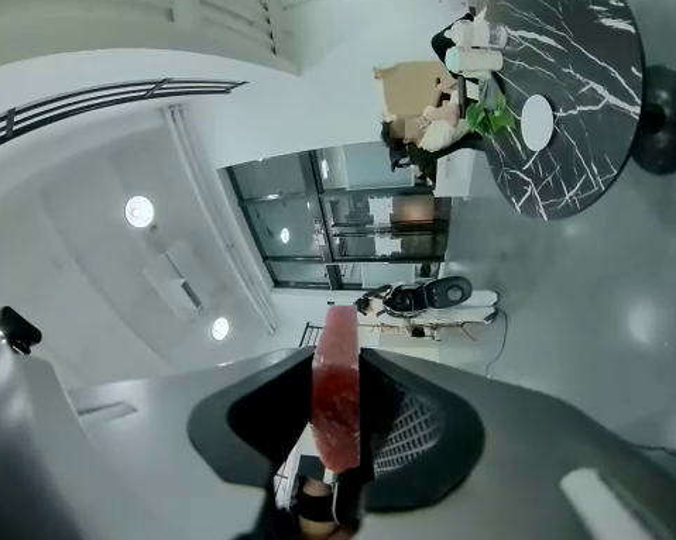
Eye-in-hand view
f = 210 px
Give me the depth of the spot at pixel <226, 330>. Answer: Around 491.0 centimeters.
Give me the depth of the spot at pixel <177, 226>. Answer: Around 399.9 centimeters.
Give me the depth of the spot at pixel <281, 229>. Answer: Around 502.6 centimeters.
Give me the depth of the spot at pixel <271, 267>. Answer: Around 597.9 centimeters.
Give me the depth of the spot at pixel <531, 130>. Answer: Around 41.1 centimeters.
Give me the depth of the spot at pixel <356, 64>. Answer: Around 225.6 centimeters.
